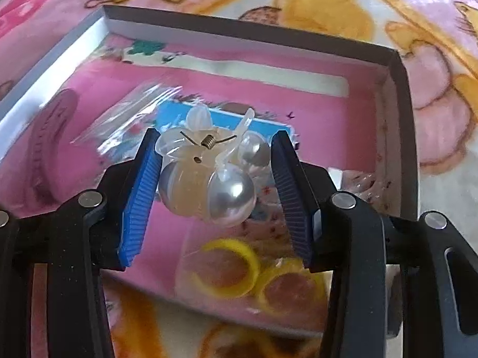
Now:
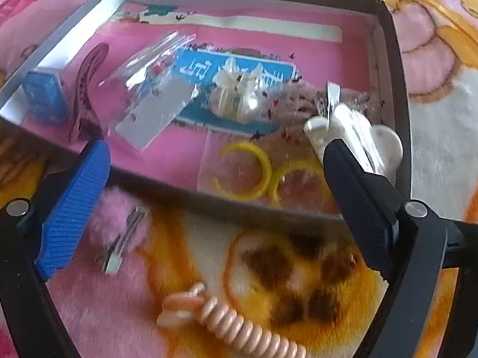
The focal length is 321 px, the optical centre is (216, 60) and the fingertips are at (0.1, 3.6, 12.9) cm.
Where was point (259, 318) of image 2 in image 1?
out of view
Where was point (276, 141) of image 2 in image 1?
[265, 237]
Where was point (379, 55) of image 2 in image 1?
[389, 116]
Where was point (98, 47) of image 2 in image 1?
[64, 96]
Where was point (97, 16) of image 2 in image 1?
[78, 51]
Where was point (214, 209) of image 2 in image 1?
[191, 305]
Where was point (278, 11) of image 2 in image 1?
[278, 57]
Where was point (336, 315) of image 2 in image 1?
out of view
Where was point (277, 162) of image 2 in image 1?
[266, 261]
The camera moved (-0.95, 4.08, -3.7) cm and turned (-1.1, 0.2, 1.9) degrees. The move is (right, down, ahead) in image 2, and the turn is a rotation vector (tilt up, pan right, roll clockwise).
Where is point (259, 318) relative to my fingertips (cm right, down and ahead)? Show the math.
Match in image 1: out of view, so can't triangulate
Depth: about 13.1 cm
Right of the camera: about 2.3 cm
Down from the camera: about 14.1 cm
Offset = (right, down, depth) - fingertips = (2.3, 14.1, 13.1) - (0.1, 3.6, 12.9) = (2.2, 10.5, 0.2) cm
Between the fingers? no
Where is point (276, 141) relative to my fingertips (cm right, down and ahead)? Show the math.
Match in image 1: (265, 237)
Lens distortion: too large to triangulate
Depth: about 19.4 cm
Right of the camera: about 3.7 cm
Down from the camera: about 5.1 cm
Offset = (right, down, depth) - fingertips = (3.7, 5.1, 19.4) - (0.1, 3.6, 12.9) = (3.6, 1.5, 6.5) cm
Between the fingers? no
